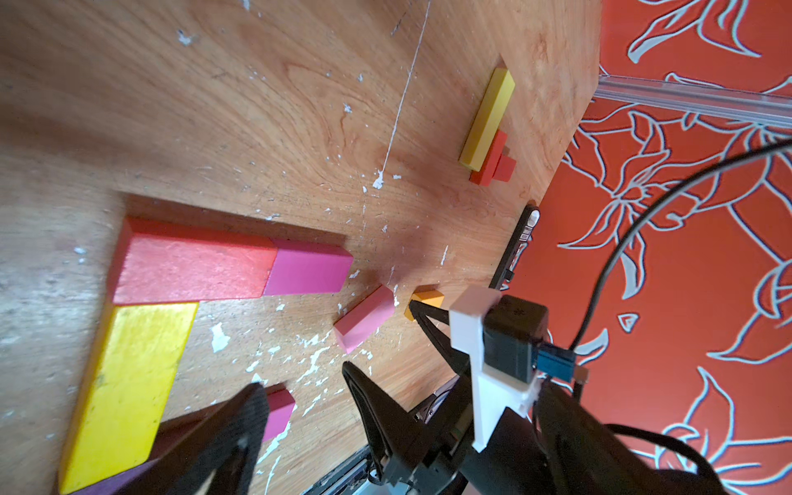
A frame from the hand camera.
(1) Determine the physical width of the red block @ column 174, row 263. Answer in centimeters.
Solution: roughly 3 cm
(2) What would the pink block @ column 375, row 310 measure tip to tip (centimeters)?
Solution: Roughly 6 cm at its longest.
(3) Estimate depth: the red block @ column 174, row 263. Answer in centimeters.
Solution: Looks like 12 cm.
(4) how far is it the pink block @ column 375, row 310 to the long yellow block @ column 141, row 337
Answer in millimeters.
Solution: It comes to 166 mm.
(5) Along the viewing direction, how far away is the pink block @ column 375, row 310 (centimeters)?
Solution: Looks like 26 cm.
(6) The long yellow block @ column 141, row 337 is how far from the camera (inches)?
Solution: 5 in, roughly.
